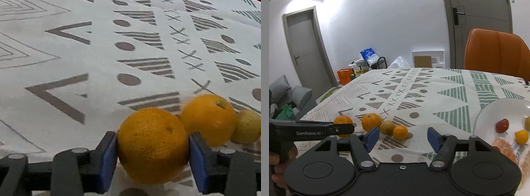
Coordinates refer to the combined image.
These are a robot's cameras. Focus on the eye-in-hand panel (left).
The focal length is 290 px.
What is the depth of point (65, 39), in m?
0.252
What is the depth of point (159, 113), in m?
0.148
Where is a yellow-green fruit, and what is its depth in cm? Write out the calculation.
Position in the image: (247, 126)
Edges: (243, 145), (252, 110)
Apparent span = √((252 - 243)² + (145 - 110)²) = 36 px
Real span ≈ 2.8 cm
Depth = focal length · real span / apparent span = 290 · 2.8 / 36 = 22.6 cm
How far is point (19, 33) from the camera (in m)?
0.241
